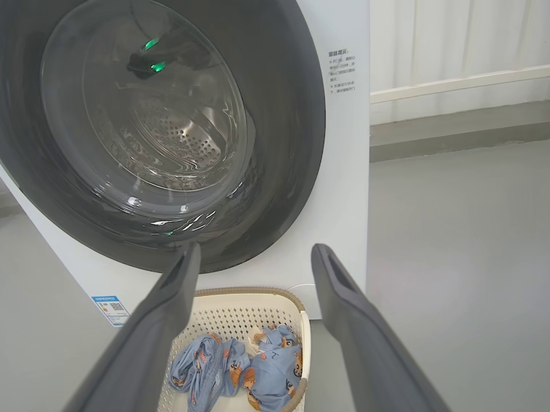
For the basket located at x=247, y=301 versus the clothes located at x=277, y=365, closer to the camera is the clothes.
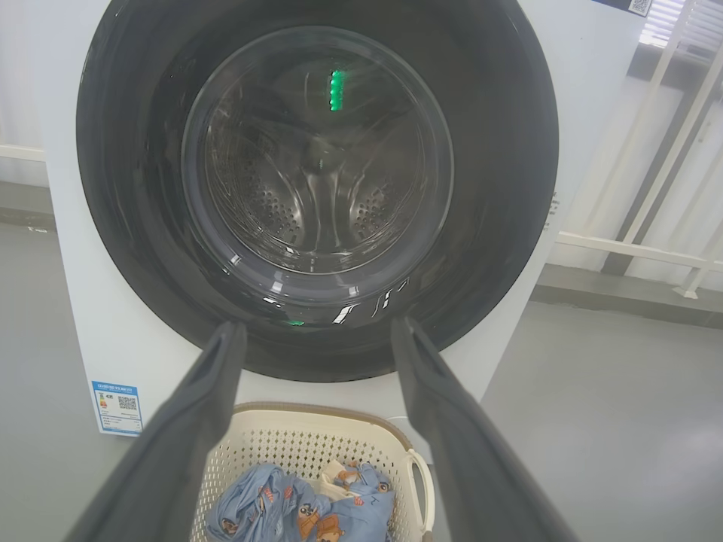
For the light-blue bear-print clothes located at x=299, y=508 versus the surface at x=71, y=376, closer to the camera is the light-blue bear-print clothes located at x=299, y=508.
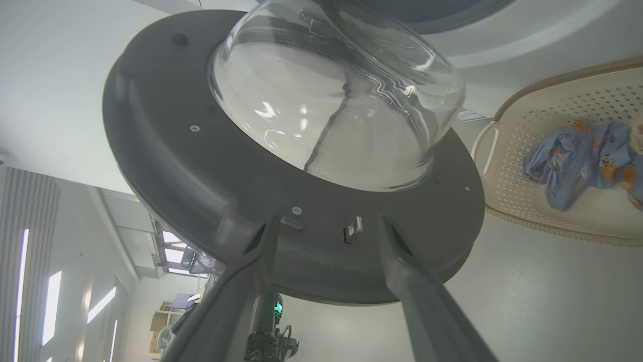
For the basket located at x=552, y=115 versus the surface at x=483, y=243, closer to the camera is the basket located at x=552, y=115.
